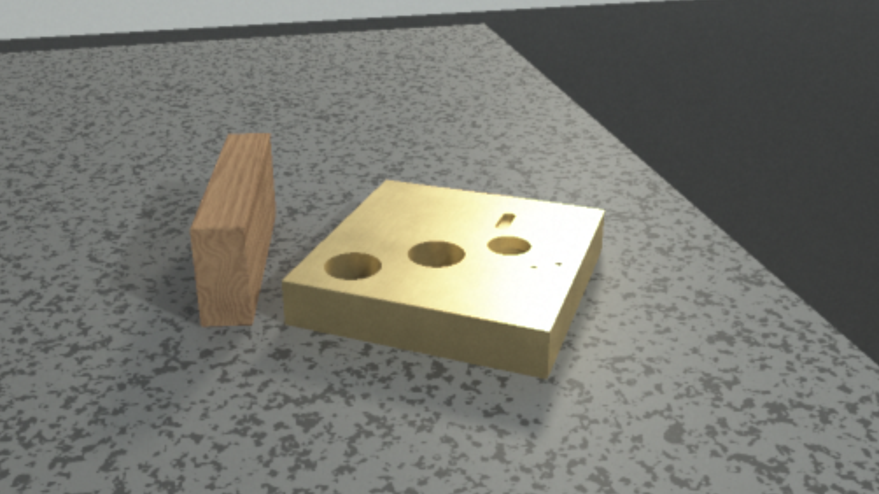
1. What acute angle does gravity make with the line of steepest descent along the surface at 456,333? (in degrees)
0
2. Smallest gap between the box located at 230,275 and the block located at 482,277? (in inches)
0.8
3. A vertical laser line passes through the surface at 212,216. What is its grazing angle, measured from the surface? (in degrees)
90
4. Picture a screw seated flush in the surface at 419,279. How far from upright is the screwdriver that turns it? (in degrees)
0
